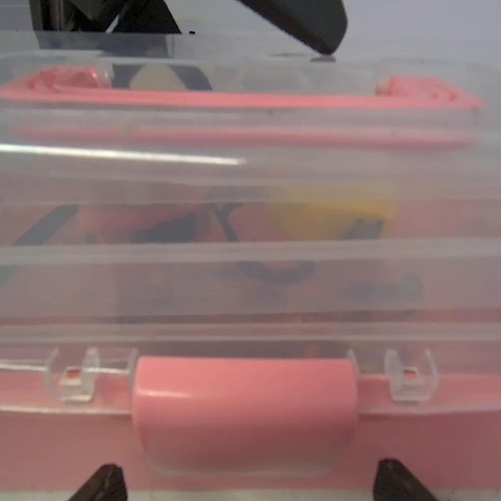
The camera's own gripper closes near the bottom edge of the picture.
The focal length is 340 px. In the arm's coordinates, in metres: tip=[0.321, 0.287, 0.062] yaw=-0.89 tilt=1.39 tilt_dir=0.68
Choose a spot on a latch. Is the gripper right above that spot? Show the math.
Latch: at (243, 410)
Spot straight below the gripper: (250, 484)
Error right in the picture ≈ -0.003 m
Error up in the picture ≈ 0.003 m
Picture right, in the arm's axes = (cos(yaw), sin(yaw)) = (cos(-0.89), sin(-0.89)) = (0.629, -0.777)
Picture up, in the arm's axes = (-sin(yaw), cos(yaw)) = (0.777, 0.629)
Move = error right × picture right + error up × picture up = -0.003 × (0.629, -0.777) + 0.003 × (0.777, 0.629) = (0.000, 0.004) m
Goal = tip + move = (0.321, 0.287) + (0.000, 0.004) = (0.321, 0.291) m
Distance to move = √(0.000² + 0.004²) = 0.004 m
Lined up (within 0.02 m)? 0.004 < 0.02, so yes
